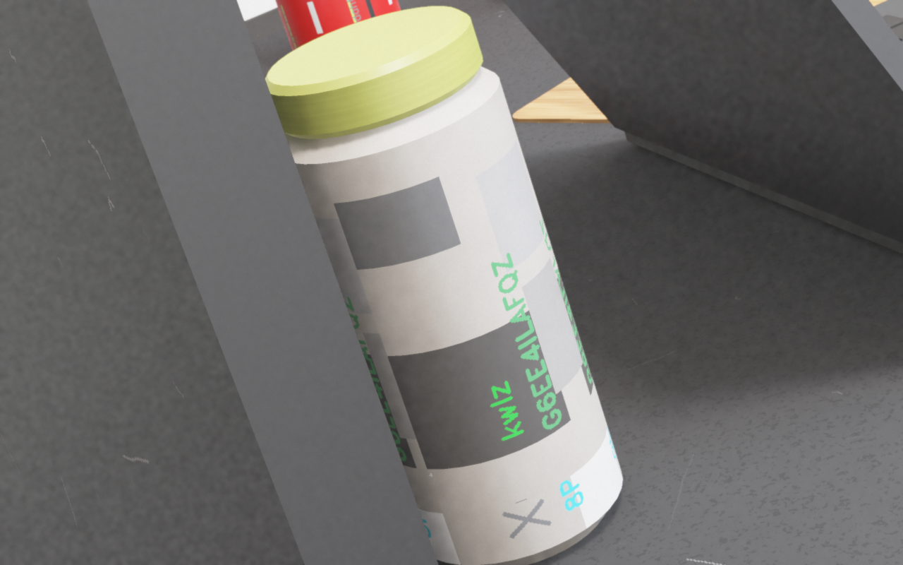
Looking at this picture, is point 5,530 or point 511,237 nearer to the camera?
point 511,237

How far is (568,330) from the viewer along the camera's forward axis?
21.48 inches

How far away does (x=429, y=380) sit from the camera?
0.528 m

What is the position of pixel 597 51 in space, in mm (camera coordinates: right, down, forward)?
(56, -88, 760)

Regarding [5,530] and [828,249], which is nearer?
[828,249]

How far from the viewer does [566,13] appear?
750 millimetres

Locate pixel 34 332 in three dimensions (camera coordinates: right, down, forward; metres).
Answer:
(-0.097, 0.012, 0.463)

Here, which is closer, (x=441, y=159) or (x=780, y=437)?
(x=441, y=159)

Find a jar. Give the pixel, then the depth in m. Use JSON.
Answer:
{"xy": [450, 284], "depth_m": 0.518}

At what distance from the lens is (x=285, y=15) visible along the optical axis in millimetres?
1123

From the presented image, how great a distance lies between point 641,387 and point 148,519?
24.2 cm

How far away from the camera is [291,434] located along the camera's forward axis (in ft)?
0.975

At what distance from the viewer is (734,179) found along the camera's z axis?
75.8 centimetres

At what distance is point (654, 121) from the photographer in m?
0.783

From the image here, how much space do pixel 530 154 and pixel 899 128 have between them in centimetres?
33.4

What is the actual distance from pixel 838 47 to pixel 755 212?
200 millimetres

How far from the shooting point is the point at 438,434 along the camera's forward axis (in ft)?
1.757

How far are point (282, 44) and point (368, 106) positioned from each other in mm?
728
